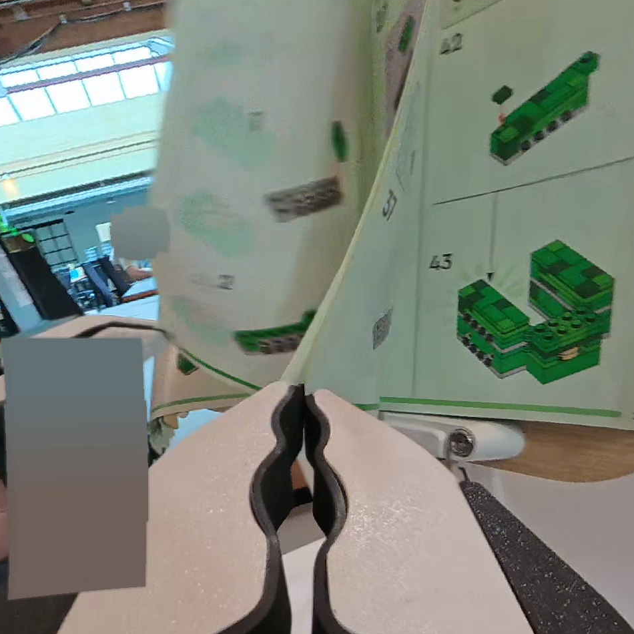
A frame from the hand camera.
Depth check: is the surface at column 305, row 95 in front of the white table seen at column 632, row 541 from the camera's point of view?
Yes.
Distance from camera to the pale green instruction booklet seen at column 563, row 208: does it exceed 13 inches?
No.
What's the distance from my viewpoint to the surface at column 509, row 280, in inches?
Roughly 8.4 inches from the viewpoint.
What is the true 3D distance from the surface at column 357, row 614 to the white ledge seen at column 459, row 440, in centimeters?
Best guess: 15.6 centimeters.
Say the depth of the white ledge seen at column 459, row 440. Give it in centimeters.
I'd say 21.1 centimeters.
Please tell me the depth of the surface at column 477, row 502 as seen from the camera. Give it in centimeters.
8.6 centimeters or so.
